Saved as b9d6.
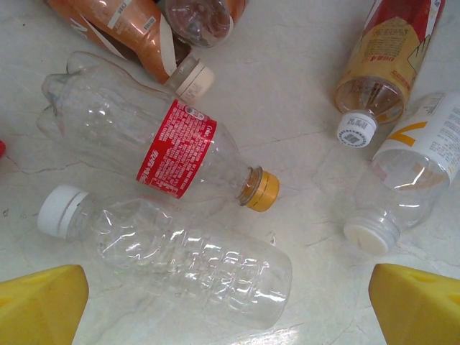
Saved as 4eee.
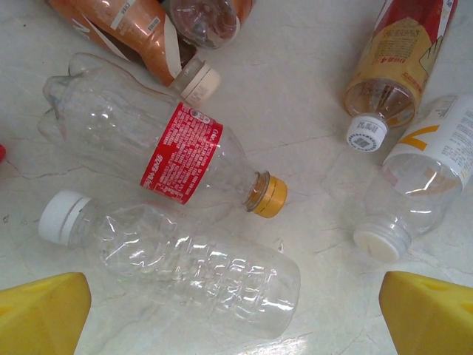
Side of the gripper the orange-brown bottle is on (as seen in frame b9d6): left
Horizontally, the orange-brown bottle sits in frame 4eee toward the left.
